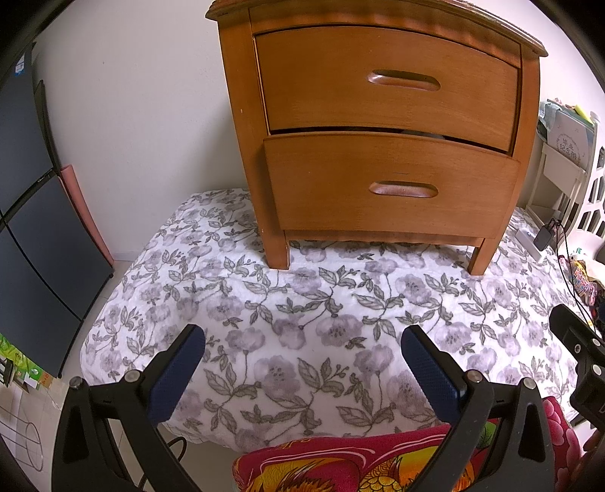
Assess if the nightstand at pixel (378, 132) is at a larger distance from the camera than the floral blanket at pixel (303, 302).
No
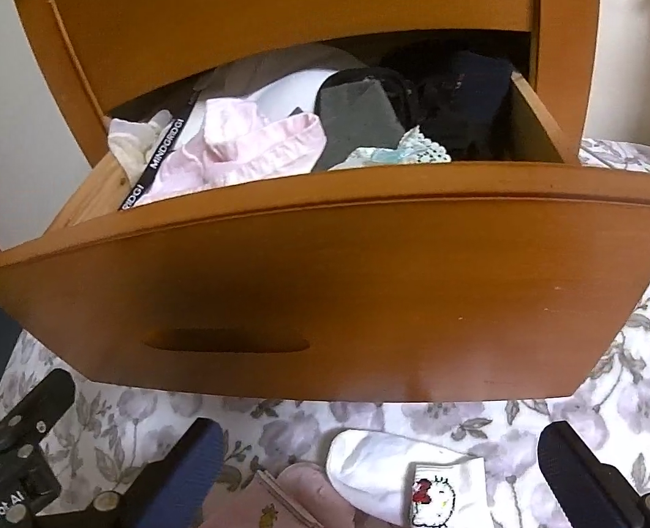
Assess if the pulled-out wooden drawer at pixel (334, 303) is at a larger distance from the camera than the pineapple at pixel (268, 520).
No
